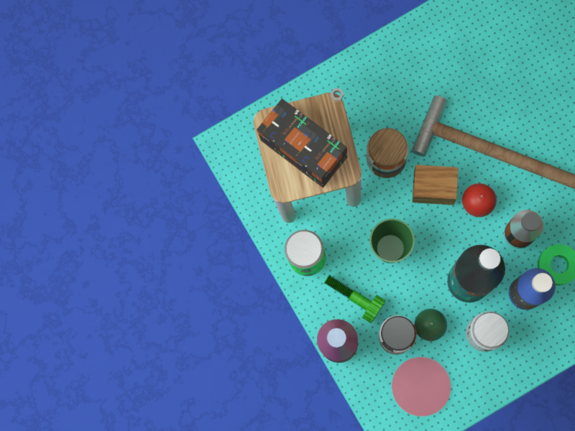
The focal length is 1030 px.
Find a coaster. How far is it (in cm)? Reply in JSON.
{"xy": [421, 386], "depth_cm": 179.0}
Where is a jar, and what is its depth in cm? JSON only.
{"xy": [387, 153], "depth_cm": 177.2}
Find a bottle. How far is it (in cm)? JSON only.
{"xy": [523, 229], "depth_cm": 171.2}
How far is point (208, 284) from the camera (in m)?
2.614
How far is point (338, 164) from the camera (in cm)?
162.5
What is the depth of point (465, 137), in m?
1.840
